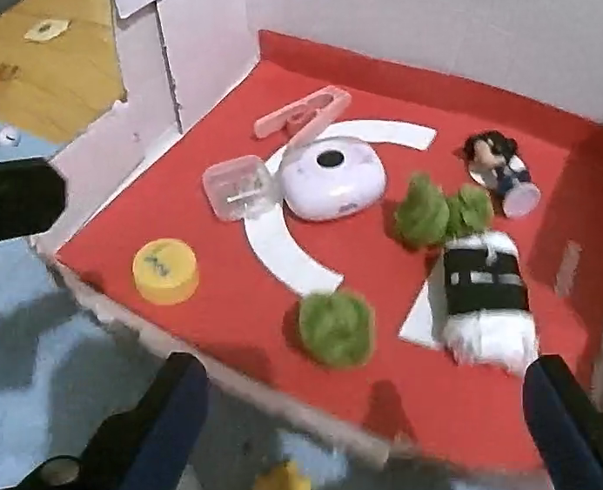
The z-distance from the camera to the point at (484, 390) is 7.4 inches.
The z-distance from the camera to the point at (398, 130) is 11.2 inches.
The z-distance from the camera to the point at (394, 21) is 10.7 inches.
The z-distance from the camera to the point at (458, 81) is 10.9 inches.
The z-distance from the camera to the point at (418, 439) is 7.1 inches.
